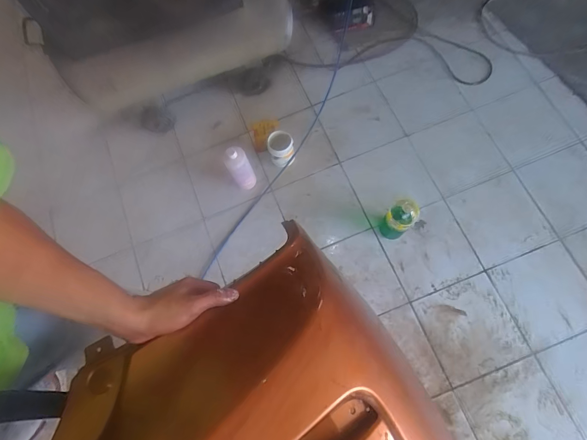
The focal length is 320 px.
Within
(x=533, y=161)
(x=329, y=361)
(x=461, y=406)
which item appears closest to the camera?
(x=329, y=361)

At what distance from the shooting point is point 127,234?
1342 millimetres

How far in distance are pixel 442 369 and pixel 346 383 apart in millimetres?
965

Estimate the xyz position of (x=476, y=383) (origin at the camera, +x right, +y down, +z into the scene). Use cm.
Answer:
(63.7, 57.1, 112.9)

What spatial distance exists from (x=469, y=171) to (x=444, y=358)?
0.760 metres

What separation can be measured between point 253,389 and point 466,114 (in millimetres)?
1509

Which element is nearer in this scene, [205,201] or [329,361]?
[329,361]

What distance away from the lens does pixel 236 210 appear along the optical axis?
1315 mm

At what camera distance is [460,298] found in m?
1.207

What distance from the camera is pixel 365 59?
1.527 meters

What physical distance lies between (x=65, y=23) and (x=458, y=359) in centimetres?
170.5

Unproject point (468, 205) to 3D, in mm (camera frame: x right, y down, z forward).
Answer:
(731, -63, 1354)

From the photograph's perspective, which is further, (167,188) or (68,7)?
(167,188)

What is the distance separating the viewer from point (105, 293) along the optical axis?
373 millimetres

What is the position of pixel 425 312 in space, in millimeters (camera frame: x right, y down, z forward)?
(490, 346, 1203)

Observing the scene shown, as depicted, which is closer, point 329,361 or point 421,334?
point 329,361

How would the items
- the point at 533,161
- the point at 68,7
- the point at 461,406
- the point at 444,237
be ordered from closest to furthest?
1. the point at 68,7
2. the point at 461,406
3. the point at 444,237
4. the point at 533,161

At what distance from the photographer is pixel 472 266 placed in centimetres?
124.1

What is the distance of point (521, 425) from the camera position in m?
1.091

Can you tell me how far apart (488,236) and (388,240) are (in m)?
0.421

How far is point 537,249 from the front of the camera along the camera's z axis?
1273 millimetres

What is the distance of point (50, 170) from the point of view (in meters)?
1.299

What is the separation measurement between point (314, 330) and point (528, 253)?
1.261 metres
